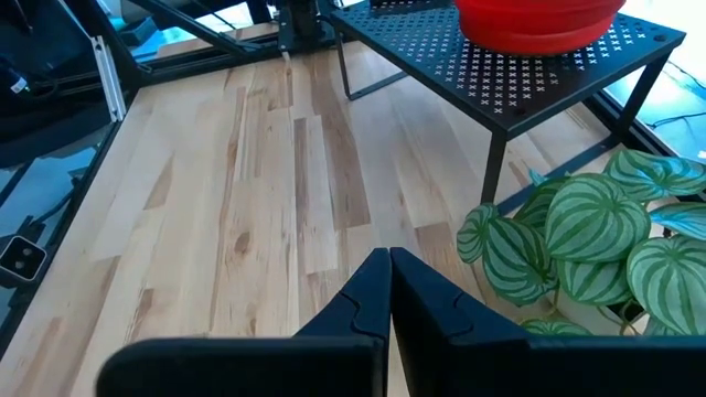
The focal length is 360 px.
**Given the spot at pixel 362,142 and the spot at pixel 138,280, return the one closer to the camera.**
the spot at pixel 138,280

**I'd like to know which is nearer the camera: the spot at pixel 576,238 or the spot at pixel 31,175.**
the spot at pixel 576,238

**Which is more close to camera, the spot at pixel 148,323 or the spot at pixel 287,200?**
the spot at pixel 148,323

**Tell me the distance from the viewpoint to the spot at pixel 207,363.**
3.5 cm

